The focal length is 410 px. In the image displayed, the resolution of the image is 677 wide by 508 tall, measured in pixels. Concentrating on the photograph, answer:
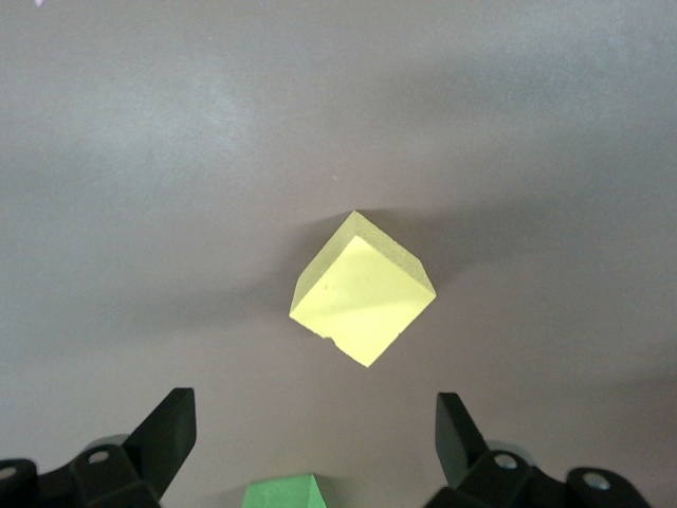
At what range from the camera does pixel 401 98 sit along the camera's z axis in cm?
25.1

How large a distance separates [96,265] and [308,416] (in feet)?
0.65

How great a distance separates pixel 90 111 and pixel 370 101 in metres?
0.18

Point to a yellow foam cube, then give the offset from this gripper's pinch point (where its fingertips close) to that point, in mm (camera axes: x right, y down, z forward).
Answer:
(363, 303), offset (23, -37, 71)

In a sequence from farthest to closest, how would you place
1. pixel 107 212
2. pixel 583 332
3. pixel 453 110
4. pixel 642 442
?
pixel 642 442 → pixel 583 332 → pixel 107 212 → pixel 453 110

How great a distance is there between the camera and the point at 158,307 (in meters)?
0.30

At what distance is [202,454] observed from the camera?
0.35 meters

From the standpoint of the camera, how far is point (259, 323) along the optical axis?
12.06 inches

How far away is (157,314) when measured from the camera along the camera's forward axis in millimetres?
305

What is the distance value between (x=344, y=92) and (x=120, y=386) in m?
0.28

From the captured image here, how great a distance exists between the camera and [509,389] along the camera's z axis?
325 millimetres

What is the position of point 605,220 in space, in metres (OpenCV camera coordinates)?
(0.179, -0.026, 0.276)

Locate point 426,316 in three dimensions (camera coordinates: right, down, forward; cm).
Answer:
(6.3, 4.3, 30.3)

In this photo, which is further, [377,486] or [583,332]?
[377,486]

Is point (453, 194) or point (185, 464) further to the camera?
point (185, 464)

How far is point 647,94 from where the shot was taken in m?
0.25

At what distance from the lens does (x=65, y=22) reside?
0.24 metres

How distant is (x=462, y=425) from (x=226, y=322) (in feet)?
0.72
